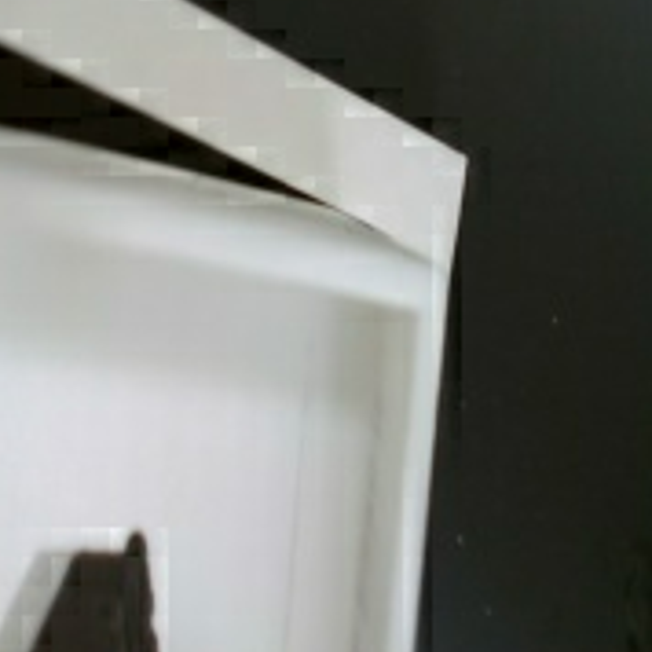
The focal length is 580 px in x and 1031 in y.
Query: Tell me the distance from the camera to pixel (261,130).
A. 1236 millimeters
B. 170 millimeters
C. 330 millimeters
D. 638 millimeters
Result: B
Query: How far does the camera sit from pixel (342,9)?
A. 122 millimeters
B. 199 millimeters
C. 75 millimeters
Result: B
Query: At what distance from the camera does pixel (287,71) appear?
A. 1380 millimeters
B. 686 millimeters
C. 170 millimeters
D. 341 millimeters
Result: C
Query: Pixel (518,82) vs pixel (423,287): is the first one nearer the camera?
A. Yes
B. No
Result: B
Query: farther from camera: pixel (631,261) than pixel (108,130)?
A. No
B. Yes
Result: B
